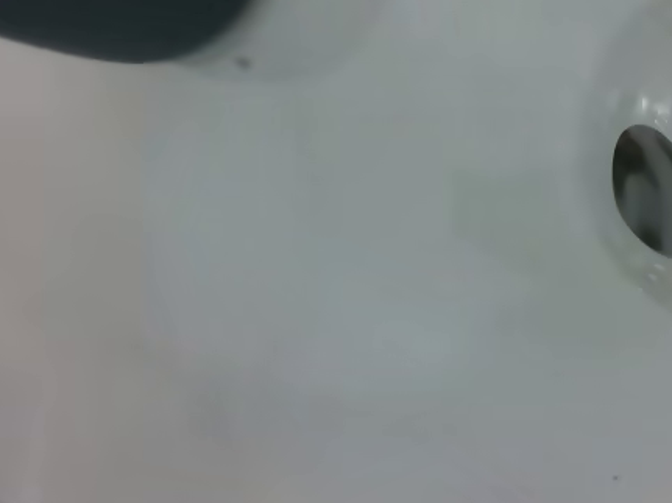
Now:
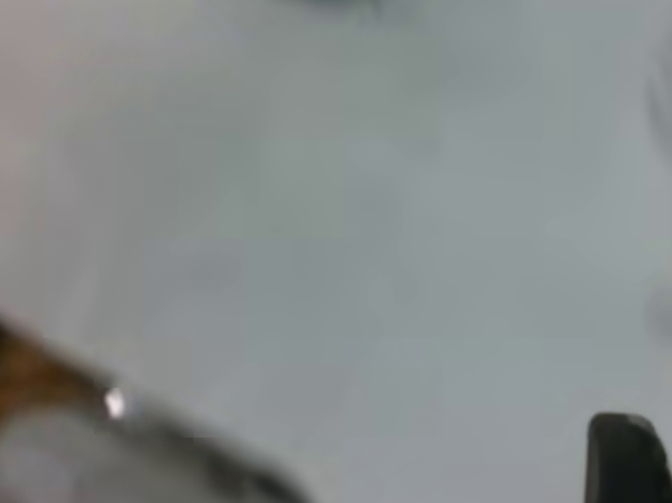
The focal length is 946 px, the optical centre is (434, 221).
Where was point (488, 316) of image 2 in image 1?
[426, 479]
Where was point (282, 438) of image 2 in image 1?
out of view
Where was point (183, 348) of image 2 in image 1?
[129, 497]
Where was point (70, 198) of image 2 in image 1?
[26, 318]
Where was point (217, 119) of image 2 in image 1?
[130, 217]
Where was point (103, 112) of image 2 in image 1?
[41, 219]
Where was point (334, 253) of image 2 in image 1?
[251, 383]
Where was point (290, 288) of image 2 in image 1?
[215, 429]
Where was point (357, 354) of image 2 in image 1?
out of view
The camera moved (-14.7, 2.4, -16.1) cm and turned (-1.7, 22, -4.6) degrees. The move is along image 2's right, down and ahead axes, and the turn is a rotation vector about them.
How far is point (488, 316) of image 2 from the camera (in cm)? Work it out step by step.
Same point in image 1: (426, 479)
Lens distortion: small
Without the rotation = (426, 479) rotated by (1.7, -22, 4.6) degrees = (22, 453)
Parallax in x = 22 - 488 = -466 px
Pixels from centre = 22 - 434 = -412 px
Depth = (focal length · move right - pixels from centre · move ahead) / parallax = (946 · (-14.7) - (-412) · (-16.1)) / (-466) = (-13906.2 - 6633.2) / (-466) = -20539.4 / (-466) = 44.1 cm
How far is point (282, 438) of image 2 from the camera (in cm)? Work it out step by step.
Same point in image 1: out of view, so can't triangulate
Depth ≈ 47.2 cm
